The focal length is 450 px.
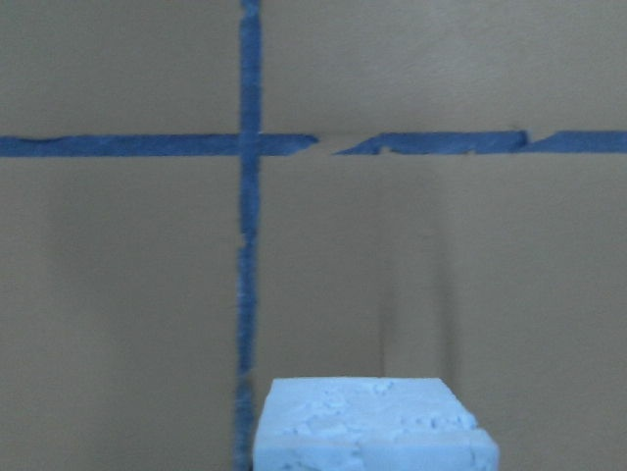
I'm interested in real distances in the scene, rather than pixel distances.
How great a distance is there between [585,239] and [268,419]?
0.561 ft

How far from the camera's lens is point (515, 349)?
20.9 centimetres

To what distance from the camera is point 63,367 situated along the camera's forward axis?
21.3 cm

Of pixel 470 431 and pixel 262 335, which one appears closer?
pixel 470 431

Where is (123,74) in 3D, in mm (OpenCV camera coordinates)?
(-90, -75, 213)

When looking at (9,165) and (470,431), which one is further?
(9,165)

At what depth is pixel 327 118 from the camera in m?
0.211

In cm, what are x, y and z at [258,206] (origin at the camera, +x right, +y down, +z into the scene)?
(-2.6, -1.3, 21.1)

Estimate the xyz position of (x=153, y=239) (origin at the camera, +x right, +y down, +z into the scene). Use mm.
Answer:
(-76, 3, 212)

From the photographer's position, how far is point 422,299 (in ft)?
0.689

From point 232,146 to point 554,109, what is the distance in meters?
0.150

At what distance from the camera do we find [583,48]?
20.8 cm

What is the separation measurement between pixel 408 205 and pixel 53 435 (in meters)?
0.199

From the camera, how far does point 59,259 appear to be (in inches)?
8.40

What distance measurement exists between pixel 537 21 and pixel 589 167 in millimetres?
72

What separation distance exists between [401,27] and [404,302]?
12.7 centimetres

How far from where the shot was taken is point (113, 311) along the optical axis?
21.3cm

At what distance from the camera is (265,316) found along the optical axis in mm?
211

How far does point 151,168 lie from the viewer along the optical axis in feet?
0.696

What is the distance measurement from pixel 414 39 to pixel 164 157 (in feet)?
0.423
